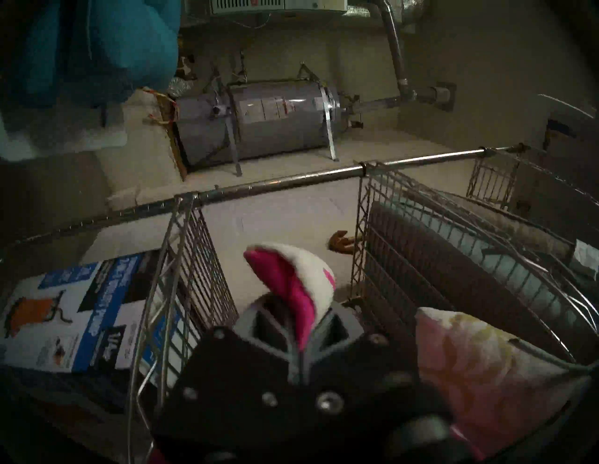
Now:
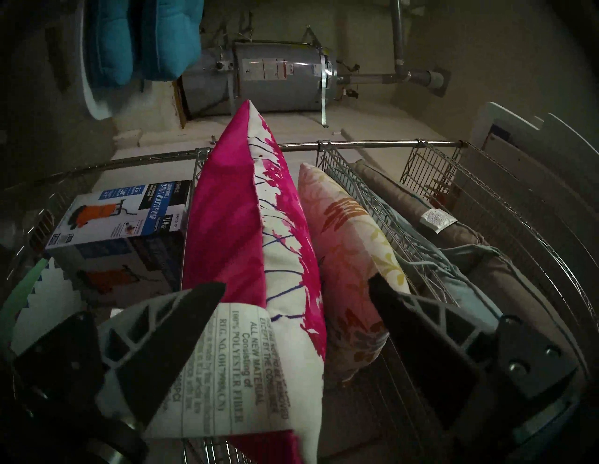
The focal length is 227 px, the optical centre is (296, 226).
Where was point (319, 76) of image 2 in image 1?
[321, 110]
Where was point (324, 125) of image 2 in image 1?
[334, 158]
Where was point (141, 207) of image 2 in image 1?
[82, 307]
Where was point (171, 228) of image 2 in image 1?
[119, 362]
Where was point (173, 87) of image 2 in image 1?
[169, 138]
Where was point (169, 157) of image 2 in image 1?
[136, 213]
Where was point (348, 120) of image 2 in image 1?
[357, 151]
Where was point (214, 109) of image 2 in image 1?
[216, 157]
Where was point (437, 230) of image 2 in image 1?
[594, 275]
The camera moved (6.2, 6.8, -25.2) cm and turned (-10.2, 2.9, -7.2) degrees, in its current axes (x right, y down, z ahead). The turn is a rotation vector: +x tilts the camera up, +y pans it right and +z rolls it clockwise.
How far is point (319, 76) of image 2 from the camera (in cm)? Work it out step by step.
In image 1: (321, 110)
Lens distortion: too large to triangulate
Estimated depth ≈ 200.3 cm
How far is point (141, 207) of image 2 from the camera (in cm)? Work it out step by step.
In image 1: (82, 307)
Lens distortion: too large to triangulate
Estimated depth ≈ 48.6 cm
